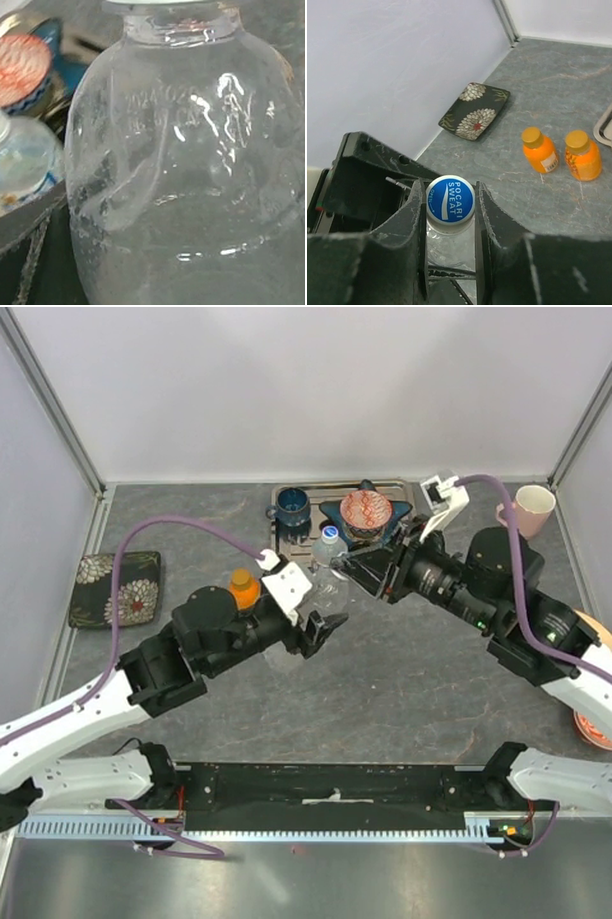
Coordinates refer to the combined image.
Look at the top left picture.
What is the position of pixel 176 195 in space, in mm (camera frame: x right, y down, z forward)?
(5, 8, 88)

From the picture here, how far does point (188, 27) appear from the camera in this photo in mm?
90

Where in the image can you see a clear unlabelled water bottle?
[196, 206]

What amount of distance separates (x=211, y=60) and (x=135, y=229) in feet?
0.12

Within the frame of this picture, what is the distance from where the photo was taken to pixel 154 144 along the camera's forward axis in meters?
0.09

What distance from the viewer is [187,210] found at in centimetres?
8.8

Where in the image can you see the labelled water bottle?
(5, 155)

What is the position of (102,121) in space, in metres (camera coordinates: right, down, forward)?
(-0.010, -0.006, 0.098)

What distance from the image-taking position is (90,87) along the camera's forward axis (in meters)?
0.10

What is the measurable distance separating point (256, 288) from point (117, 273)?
2.8 centimetres

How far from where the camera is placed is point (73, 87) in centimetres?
60.7

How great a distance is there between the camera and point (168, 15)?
8.9cm

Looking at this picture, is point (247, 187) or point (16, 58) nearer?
point (247, 187)

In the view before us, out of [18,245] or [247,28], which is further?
[247,28]

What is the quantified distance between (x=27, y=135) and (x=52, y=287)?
0.32 meters

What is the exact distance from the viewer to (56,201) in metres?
0.11

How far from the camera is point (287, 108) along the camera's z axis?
9.7 cm

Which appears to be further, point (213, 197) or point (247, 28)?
point (247, 28)
